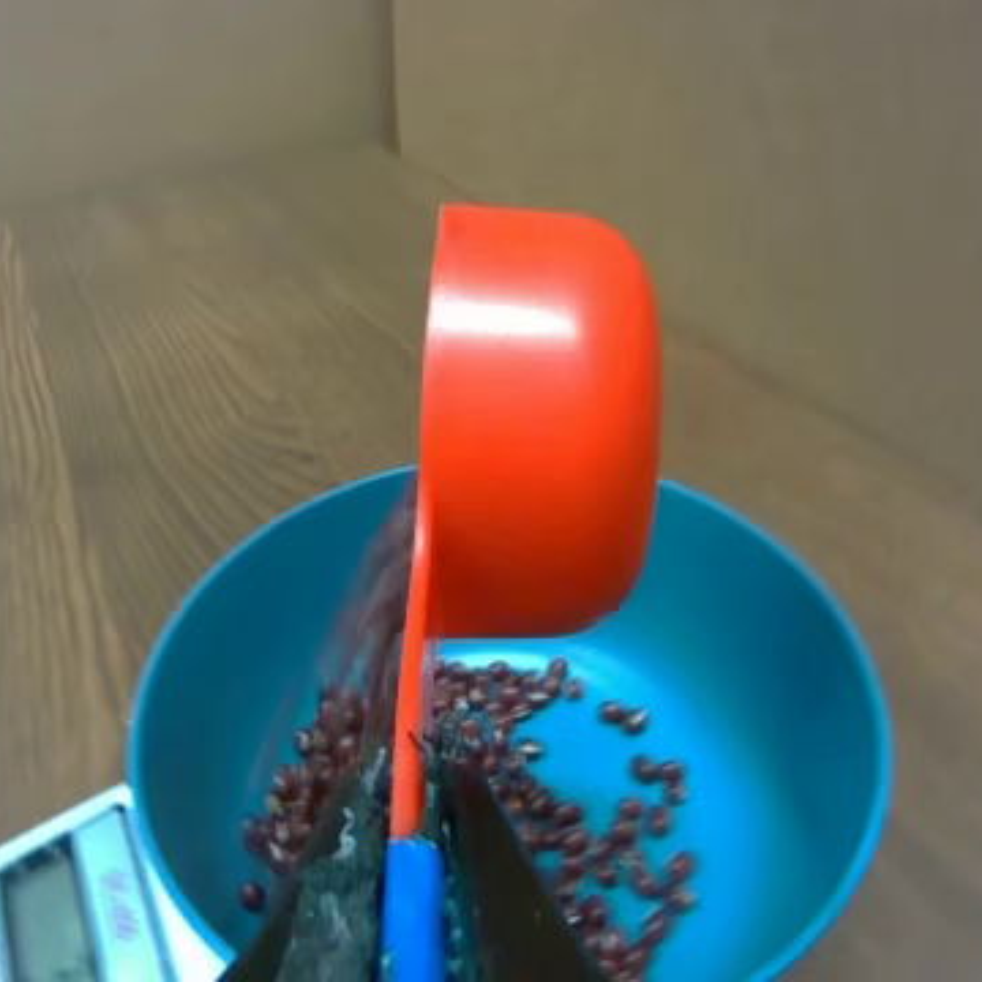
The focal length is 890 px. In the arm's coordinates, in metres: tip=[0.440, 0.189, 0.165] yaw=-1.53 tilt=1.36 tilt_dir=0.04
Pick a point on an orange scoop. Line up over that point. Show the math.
Orange scoop: pixel (538, 366)
Where the gripper would land: below the image
Error right in the image ≈ 0.011 m
Error up in the image ≈ 0.032 m
Image right, in the arm's axes = (cos(yaw), sin(yaw)) = (cos(-1.53), sin(-1.53)) = (0.041, -0.999)
Image up, in the arm's axes = (-sin(yaw), cos(yaw)) = (0.999, 0.041)
Move = error right × image right + error up × image up = 0.011 × (0.041, -0.999) + 0.032 × (0.999, 0.041) = (0.032, -0.010) m
Target = tip + move = (0.440, 0.189) + (0.032, -0.010) = (0.472, 0.179) m
Length of the move = √(0.032² + (-0.010)²) = 0.034 m
Lined up before the move (within 0.02 m)? 0.034 ≥ 0.02, so no
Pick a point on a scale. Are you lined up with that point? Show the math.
Scale: pixel (53, 912)
Where the gripper would land: below the image
Error right in the image ≈ -0.110 m
Error up in the image ≈ 0.073 m
Image right, in the arm's axes = (cos(yaw), sin(yaw)) = (cos(-1.53), sin(-1.53)) = (0.041, -0.999)
Image up, in the arm's axes = (-sin(yaw), cos(yaw)) = (0.999, 0.041)
Move = error right × image right + error up × image up = -0.110 × (0.041, -0.999) + 0.073 × (0.999, 0.041) = (0.068, 0.113) m
Target = tip + move = (0.440, 0.189) + (0.068, 0.113) = (0.508, 0.302) m
Length of the move = √(0.068² + 0.113²) = 0.132 m
Lined up (within 0.02 m)? 0.132 ≥ 0.02, so no
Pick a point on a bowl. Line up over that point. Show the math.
Bowl: pixel (726, 650)
Where the gripper would land: below the image
Error right in the image ≈ 0.080 m
Error up in the image ≈ 0.115 m
Image right, in the arm's axes = (cos(yaw), sin(yaw)) = (cos(-1.53), sin(-1.53)) = (0.041, -0.999)
Image up, in the arm's axes = (-sin(yaw), cos(yaw)) = (0.999, 0.041)
Move = error right × image right + error up × image up = 0.080 × (0.041, -0.999) + 0.115 × (0.999, 0.041) = (0.118, -0.075) m
Target = tip + move = (0.440, 0.189) + (0.118, -0.075) = (0.558, 0.114) m
Length of the move = √(0.118² + (-0.075)²) = 0.140 m
Lined up before the move (within 0.02 m)? 0.140 ≥ 0.02, so no
